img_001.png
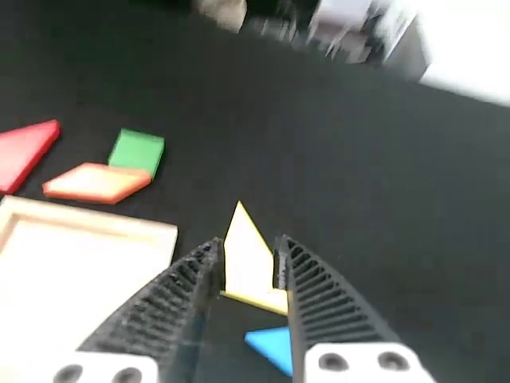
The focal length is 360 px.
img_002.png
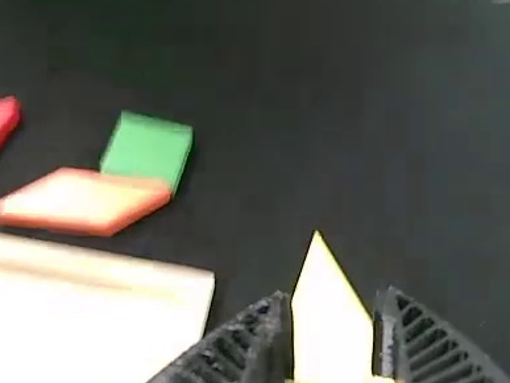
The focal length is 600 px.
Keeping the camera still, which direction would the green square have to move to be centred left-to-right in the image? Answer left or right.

Right.

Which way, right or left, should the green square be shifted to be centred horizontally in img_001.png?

Right.

